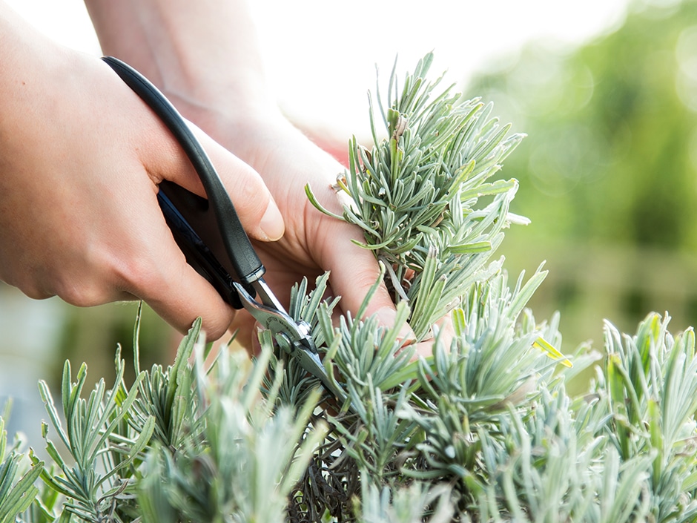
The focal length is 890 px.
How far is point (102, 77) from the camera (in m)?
0.380
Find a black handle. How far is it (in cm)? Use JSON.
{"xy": [208, 179], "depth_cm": 37.4}
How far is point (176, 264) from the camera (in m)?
0.403
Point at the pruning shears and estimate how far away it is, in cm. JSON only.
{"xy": [221, 237], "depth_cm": 38.3}
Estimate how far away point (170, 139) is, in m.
0.379
